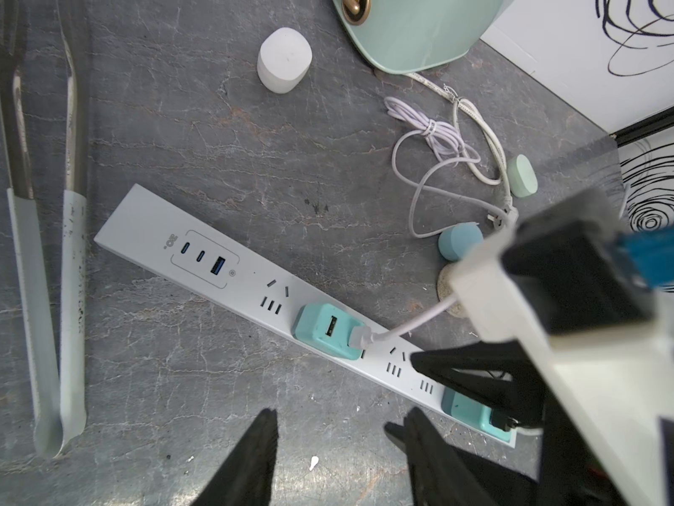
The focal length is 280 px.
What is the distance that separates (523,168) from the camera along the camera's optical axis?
428 millimetres

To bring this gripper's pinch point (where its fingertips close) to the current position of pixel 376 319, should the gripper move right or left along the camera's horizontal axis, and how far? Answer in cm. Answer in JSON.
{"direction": "right", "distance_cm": 4.0}

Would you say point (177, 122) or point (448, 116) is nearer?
point (177, 122)

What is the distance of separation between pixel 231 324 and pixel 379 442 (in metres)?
0.177

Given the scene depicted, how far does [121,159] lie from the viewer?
21.8 centimetres

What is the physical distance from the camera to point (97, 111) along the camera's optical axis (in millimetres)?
217

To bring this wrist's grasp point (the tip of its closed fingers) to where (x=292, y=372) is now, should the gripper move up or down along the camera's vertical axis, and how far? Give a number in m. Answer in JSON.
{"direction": "down", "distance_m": 0.047}

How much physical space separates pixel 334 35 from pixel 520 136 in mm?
356

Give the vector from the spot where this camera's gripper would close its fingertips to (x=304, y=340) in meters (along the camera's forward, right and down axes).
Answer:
(0.110, -0.024, 0.008)

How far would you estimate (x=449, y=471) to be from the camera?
0.212 ft

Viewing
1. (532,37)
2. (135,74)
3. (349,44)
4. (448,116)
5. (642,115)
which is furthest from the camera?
(642,115)

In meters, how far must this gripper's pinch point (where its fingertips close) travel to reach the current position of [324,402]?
0.177

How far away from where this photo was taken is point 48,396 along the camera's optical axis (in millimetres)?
164

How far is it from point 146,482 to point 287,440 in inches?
3.85

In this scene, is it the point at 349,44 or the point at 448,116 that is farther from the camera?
the point at 448,116

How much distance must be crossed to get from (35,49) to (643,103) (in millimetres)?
1002

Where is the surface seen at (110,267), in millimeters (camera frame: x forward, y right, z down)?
(203, -161, 10)

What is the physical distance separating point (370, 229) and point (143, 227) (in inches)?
8.04

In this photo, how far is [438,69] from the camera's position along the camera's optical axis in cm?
41.5

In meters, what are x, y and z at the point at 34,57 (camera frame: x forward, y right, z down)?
(0.202, -0.212, -0.129)

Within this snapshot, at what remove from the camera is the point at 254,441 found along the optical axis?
7.6cm

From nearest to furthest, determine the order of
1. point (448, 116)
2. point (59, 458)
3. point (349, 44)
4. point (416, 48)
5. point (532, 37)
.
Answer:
point (59, 458) → point (416, 48) → point (349, 44) → point (448, 116) → point (532, 37)

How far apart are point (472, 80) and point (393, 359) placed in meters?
0.430

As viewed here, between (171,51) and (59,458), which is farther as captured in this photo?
(171,51)

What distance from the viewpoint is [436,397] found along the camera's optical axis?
0.897 feet

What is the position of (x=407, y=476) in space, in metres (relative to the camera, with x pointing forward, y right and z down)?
(0.279, 0.070, 0.208)

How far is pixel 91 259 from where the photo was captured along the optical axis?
200 mm
